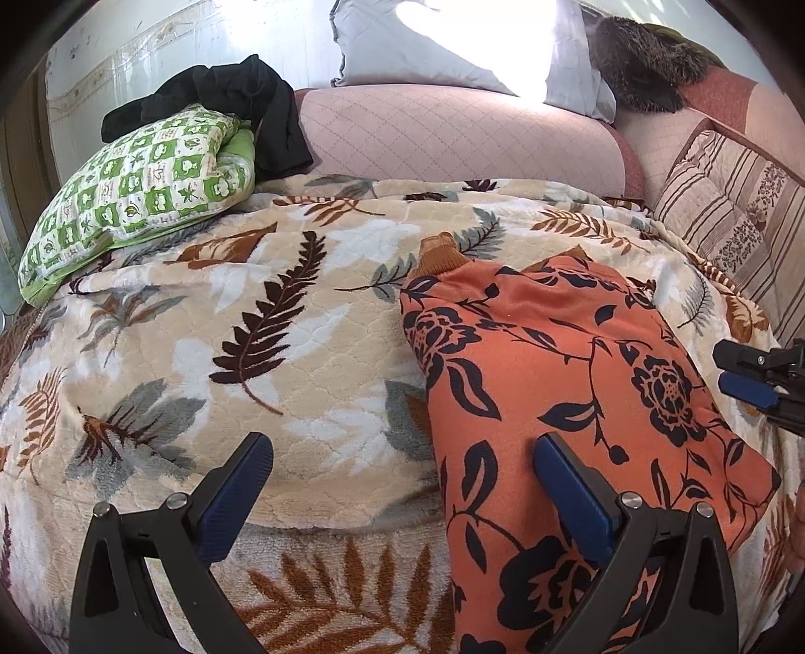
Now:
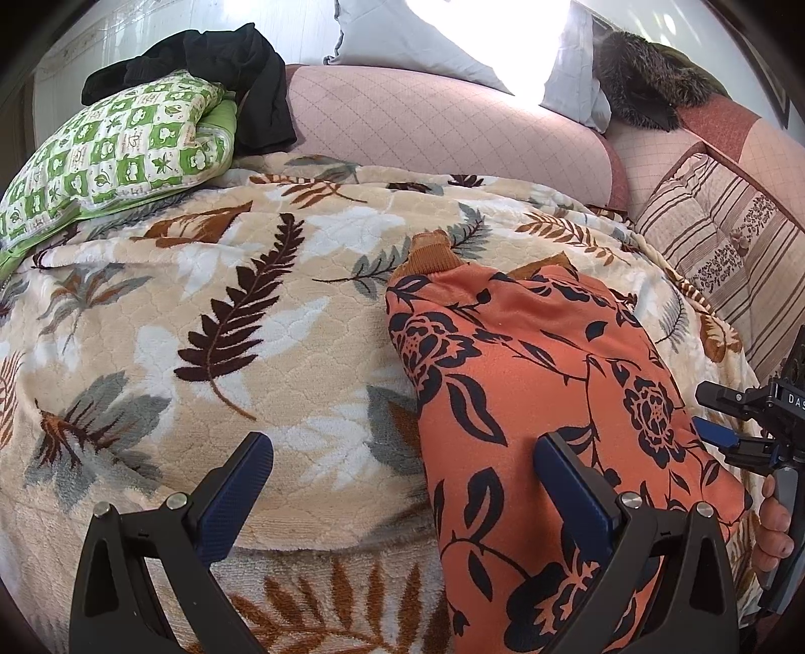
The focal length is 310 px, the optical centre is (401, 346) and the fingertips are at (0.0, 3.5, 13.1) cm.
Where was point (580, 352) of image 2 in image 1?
[587, 335]
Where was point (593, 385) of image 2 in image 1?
[597, 364]
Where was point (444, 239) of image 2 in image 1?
[450, 240]
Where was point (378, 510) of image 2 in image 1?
[391, 491]
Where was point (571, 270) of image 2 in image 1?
[581, 260]
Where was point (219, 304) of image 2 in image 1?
[250, 316]
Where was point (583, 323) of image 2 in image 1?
[592, 308]
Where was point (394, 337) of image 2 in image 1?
[407, 334]
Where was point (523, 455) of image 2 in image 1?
[519, 429]
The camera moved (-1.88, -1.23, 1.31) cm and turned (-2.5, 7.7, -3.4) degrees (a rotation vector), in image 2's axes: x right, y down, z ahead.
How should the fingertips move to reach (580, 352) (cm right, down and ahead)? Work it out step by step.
Match in image 1: (587, 335)
Lens distortion: significant, but it mostly cancels in the depth
Without the rotation = (587, 335) rotated by (2.5, -7.7, 3.4) degrees = (535, 332)
Disparity in x = 535 − 580 = -45 px
Pixels from centre = 535 − 401 = 134 px
Depth = (focal length × move right − pixels from centre × move ahead) ÷ disparity = (310 × (-1.88) − 134 × 1.31) ÷ (-45) = (-582.8 − 175.54) ÷ (-45) = -758.34 ÷ (-45) = 16.9 cm
Right of the camera ≈ 11.1 cm
Down from the camera ≈ 0.4 cm
Offset = (right, down, depth) − fingertips = (11.1, 0.4, 16.9) − (0.0, 3.5, 13.1) = (11.1, -3.1, 3.8) cm
Between the fingers? no
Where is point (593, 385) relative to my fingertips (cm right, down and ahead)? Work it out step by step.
Match in image 1: (597, 364)
Lens distortion: significant, but it mostly cancels in the depth
Without the rotation = (597, 364) rotated by (2.5, -7.7, 3.4) degrees = (542, 359)
Disparity in x = 542 − 593 = -51 px
Pixels from centre = 542 − 401 = 141 px
Depth = (focal length × move right − pixels from centre × move ahead) ÷ disparity = (310 × (-1.88) − 141 × 1.31) ÷ (-51) = (-582.8 − 184.71) ÷ (-51) = -767.51 ÷ (-51) = 15.0 cm
Right of the camera ≈ 10.9 cm
Down from the camera ≈ 2.2 cm
Offset = (right, down, depth) − fingertips = (10.9, 2.2, 15.0) − (0.0, 3.5, 13.1) = (10.9, -1.3, 1.9) cm
Between the fingers? no
